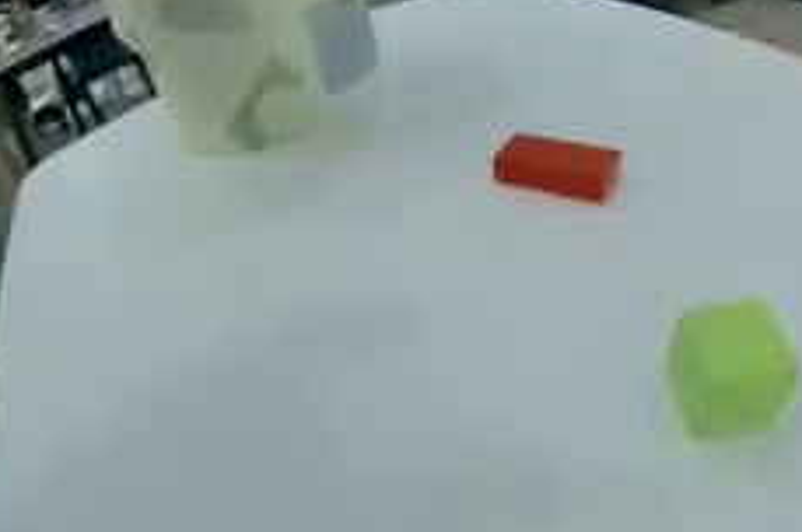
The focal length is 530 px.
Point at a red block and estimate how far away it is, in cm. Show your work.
Location: (555, 166)
Edges: (499, 157), (616, 177)
Span in the image = √((616 − 499)² + (177 − 157)²) = 119 px
True span ≈ 6.2 cm
Depth = focal length × true span / span in the image = 530 × 6.2 / 119 = 27.6 cm
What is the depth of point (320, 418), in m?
0.196
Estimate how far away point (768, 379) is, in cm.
14.3
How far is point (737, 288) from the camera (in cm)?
20.4
